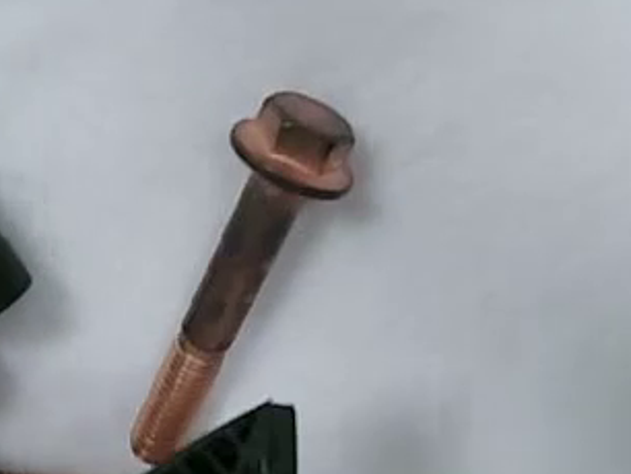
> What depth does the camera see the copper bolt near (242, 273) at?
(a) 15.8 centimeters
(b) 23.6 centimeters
(a)
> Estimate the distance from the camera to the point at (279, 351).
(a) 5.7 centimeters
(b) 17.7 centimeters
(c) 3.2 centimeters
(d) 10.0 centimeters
(b)
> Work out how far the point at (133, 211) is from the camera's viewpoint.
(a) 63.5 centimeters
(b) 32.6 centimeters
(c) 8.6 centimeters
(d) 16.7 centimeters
(d)
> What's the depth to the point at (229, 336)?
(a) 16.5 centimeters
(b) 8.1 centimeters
(a)
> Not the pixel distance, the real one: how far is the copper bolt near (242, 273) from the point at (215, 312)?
0.9 centimeters
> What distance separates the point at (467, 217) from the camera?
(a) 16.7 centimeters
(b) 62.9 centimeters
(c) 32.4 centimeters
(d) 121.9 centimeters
(a)
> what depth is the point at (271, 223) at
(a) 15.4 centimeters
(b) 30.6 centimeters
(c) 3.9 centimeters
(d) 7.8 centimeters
(a)
